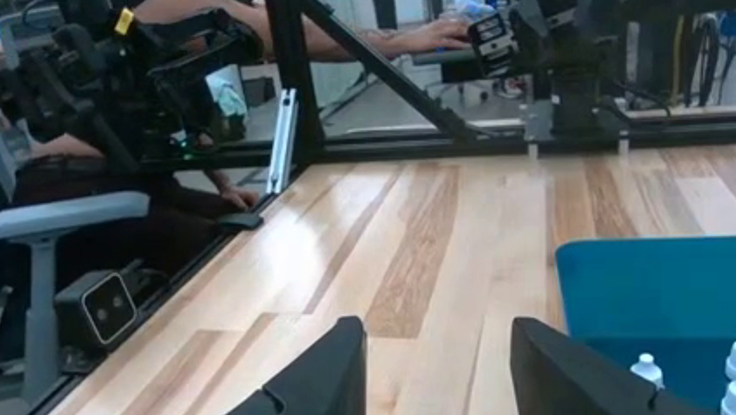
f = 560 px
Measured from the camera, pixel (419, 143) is 75.4 cm away.
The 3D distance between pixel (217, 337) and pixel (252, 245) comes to 15.8 cm.
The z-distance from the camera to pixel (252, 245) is 57.2 cm.
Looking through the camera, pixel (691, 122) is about 67.3 cm away.
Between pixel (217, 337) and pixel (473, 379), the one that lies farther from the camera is pixel (217, 337).
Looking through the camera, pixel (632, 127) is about 67.4 cm away.
